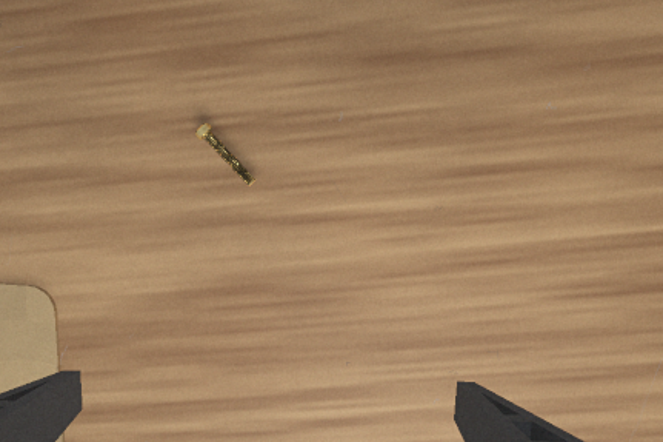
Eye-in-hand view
Relative to the jaws and in their own frame, the bolt is 2.1 centimeters left, 6.4 centimeters up and 7.1 centimeters forward.
In the eye-in-hand camera, the up/down gap between the gripper's aim and the spot at pixel [305, 299] is 0.9 centimeters up.
The remaining forward travel before the fingers are even with the spot at pixel [305, 299] is 7.6 centimeters.
The lateral shift required before the jaws line up with the spot at pixel [305, 299] is 0.9 centimeters right.
